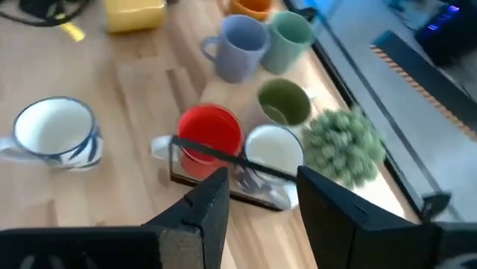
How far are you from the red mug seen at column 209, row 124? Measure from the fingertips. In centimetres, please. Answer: My estimate: 24.2 cm.
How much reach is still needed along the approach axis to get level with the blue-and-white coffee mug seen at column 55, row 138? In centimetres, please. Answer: Close to 19.3 cm.
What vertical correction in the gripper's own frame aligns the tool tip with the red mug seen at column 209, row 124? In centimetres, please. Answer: In the gripper frame, the vertical correction needed to align with the red mug seen at column 209, row 124 is 5.1 cm down.
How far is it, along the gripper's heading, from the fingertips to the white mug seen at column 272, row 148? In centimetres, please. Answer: Roughly 20.5 cm.
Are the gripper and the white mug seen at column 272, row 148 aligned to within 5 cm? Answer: no
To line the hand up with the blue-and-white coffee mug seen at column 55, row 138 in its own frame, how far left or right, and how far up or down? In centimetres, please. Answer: Move 25.6 cm to the left and 5.9 cm down.
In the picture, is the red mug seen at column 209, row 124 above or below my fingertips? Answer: The red mug seen at column 209, row 124 appears above the fingertips in the picture.
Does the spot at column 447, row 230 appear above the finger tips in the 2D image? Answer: No.
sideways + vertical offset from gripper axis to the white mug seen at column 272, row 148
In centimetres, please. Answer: To line the gripper up with the white mug seen at column 272, row 148 in its own frame, it should move 2.9 cm to the right and 7.7 cm down.
